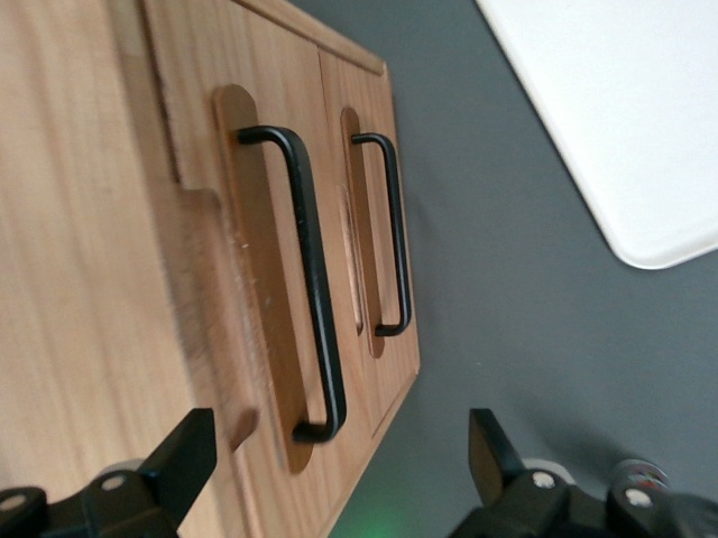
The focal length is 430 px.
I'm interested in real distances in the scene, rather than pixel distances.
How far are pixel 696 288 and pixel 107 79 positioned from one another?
18.64 inches

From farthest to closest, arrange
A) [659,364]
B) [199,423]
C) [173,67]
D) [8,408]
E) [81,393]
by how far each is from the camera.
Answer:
[659,364], [8,408], [81,393], [173,67], [199,423]

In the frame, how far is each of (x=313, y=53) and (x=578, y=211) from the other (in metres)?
0.288

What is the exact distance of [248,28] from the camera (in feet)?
0.719

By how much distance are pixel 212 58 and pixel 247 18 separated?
45mm

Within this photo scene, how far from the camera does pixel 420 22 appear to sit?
427mm

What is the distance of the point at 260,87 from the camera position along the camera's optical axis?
0.739ft

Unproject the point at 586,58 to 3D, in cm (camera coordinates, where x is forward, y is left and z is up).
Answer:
(38.3, -19.9, 18.9)

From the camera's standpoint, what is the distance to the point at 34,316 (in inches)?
7.49

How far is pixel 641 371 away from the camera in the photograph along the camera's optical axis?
1.413 ft

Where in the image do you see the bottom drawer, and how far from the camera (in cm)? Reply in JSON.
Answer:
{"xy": [377, 224], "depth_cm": 37.7}

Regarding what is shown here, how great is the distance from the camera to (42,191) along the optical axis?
171 millimetres

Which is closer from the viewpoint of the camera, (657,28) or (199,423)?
(199,423)

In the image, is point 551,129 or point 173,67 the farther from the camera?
point 551,129

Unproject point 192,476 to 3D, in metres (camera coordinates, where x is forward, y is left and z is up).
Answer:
(0.124, 0.049, -0.060)

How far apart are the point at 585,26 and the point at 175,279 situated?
1.331 feet

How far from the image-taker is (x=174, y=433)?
4.88 inches

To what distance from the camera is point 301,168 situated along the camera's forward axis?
0.205m
